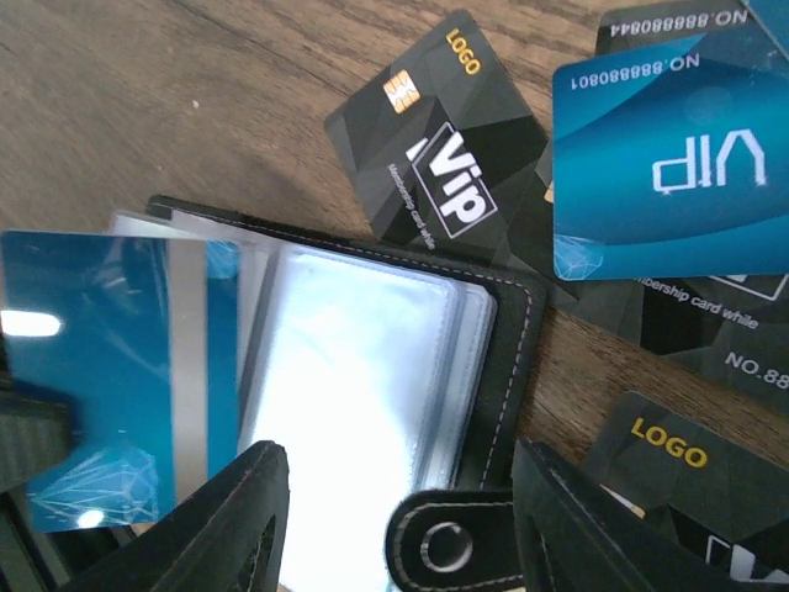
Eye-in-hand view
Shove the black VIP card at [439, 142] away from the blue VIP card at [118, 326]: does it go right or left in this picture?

Right

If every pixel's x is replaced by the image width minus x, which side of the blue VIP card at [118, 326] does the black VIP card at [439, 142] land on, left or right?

Left

